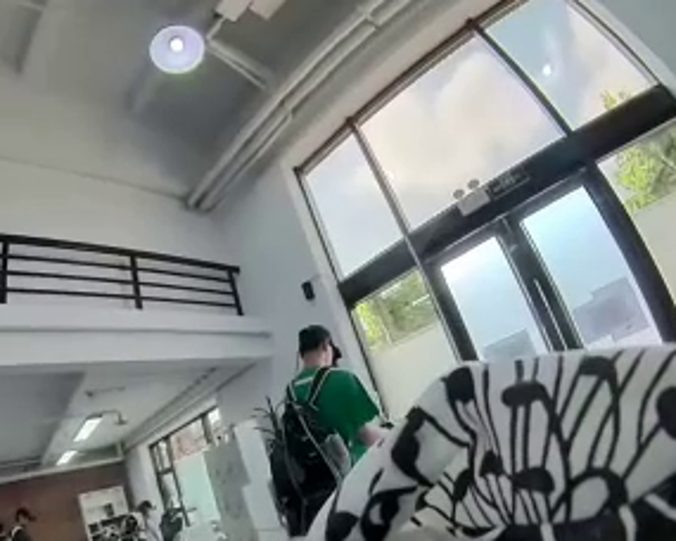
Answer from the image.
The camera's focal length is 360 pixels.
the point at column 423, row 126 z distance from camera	362.0 centimetres
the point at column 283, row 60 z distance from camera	423.6 centimetres
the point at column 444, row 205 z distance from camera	333.2 centimetres
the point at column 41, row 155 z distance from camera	339.4 centimetres
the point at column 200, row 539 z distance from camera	413.3 centimetres
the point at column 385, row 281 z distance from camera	355.1 centimetres
